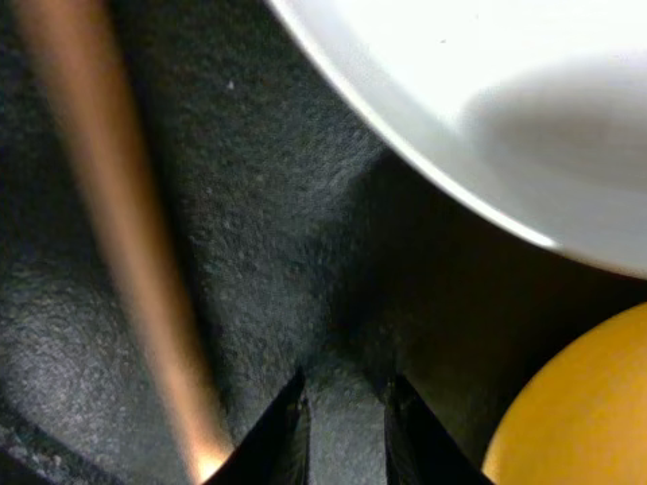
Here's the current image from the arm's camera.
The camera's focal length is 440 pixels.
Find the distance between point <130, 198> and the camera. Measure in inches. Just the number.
3.2

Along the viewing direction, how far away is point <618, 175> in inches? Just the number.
3.0

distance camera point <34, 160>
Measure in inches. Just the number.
3.1

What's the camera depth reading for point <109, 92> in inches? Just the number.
2.9

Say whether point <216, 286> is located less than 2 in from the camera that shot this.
No.

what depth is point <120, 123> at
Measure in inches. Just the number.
3.0

